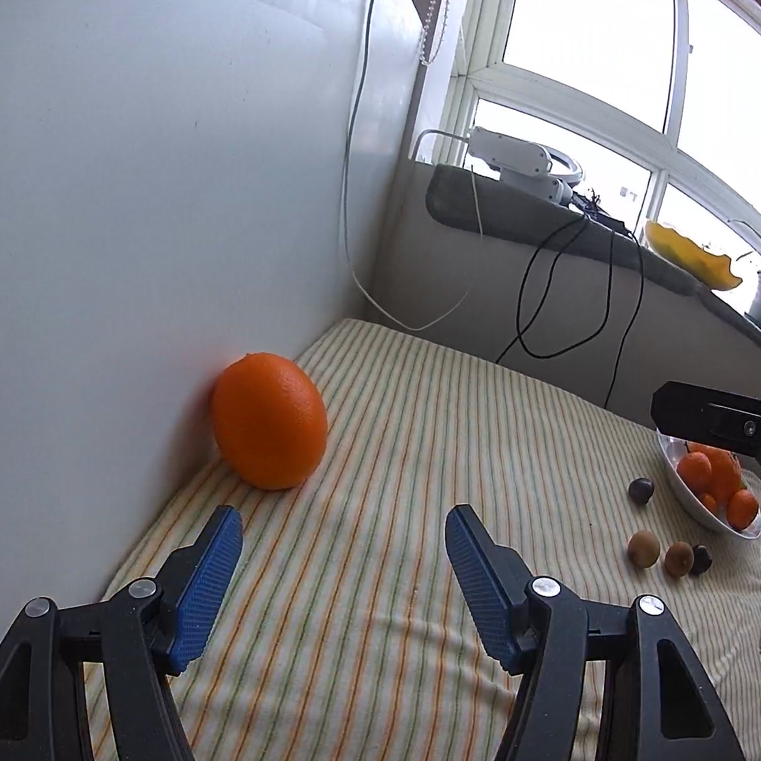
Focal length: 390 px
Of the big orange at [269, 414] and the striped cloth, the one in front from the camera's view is the striped cloth.
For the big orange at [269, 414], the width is 6.1 centimetres.
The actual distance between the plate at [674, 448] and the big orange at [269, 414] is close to 41.2 centimetres.
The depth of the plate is 30.3 centimetres.
